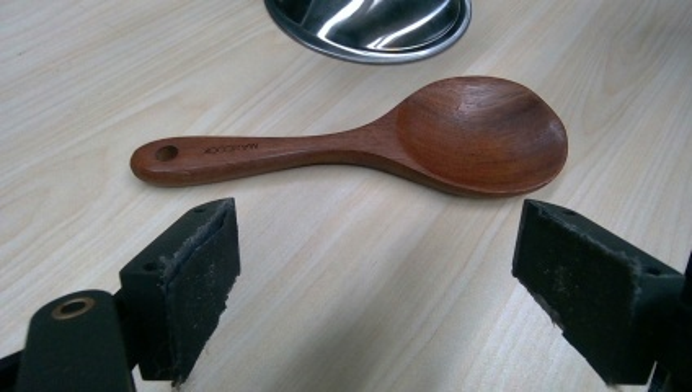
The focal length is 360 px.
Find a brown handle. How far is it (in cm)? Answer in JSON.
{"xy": [195, 159], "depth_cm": 16.1}
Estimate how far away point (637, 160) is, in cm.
19.9
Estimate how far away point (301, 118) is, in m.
0.194
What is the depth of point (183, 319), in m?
0.067
